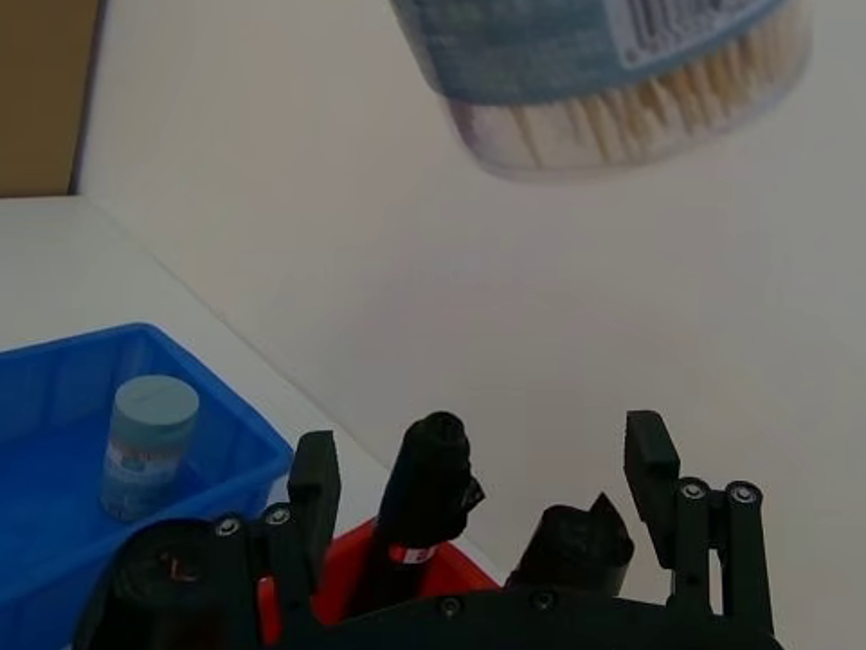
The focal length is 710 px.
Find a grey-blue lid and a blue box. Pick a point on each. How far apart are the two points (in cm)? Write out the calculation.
Grey-blue lid: pixel (153, 411), depth ≈ 43.0 cm
Blue box: pixel (6, 537), depth ≈ 41.7 cm
Difference across the image ≈ 11.0 cm
Depth difference = 43.0 − 41.7 = 1.3 cm
Distance = √(difference across the image² + depth difference²) = √(11.0² + 1.3²) = 11.1 cm
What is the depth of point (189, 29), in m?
0.681
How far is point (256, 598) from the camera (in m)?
0.126
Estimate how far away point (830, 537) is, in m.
0.390
